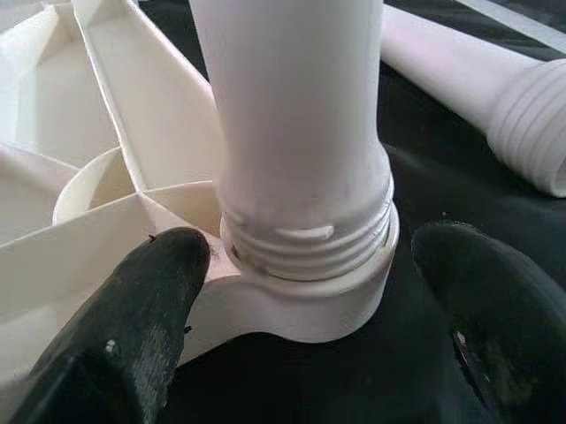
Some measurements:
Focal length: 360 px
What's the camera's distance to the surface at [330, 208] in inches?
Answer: ~3.1 inches
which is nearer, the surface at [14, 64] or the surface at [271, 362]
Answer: the surface at [271, 362]
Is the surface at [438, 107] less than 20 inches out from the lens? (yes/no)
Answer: yes
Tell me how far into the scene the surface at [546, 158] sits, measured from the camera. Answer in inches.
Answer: ~5.1 inches
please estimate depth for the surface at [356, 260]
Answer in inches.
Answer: ~3.6 inches
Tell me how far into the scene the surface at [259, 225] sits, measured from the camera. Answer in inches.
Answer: ~3.1 inches
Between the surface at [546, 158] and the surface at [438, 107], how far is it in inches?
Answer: ~3.4 inches
